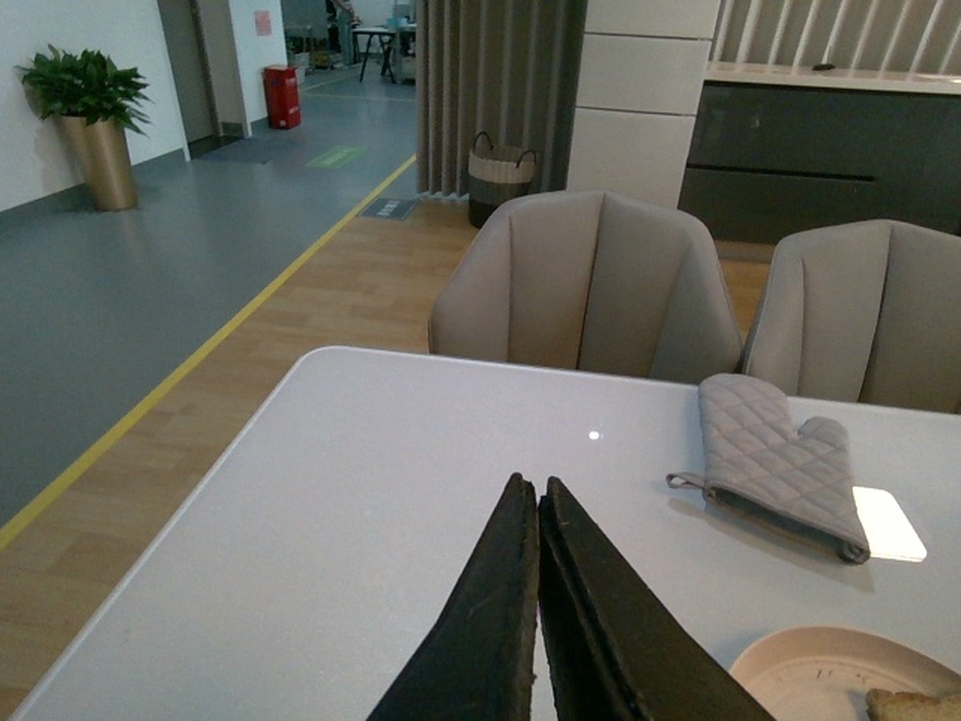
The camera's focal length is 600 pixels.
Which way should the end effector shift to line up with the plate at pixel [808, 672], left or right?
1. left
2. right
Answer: 2
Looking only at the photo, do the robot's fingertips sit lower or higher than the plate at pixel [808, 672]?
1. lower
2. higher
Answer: 2
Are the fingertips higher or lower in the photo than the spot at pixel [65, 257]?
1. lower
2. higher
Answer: 1
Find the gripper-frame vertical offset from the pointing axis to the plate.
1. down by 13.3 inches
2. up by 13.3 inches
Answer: 1
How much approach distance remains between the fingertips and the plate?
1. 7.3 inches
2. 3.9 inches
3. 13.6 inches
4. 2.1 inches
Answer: 1
